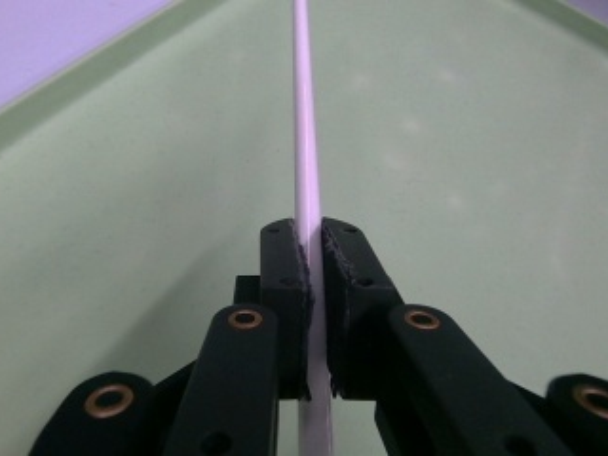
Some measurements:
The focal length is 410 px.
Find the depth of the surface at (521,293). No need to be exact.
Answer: Approximately 17 cm.
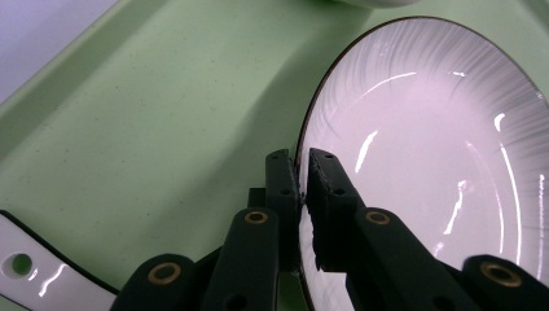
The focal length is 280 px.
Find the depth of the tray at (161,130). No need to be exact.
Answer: Approximately 11 cm.
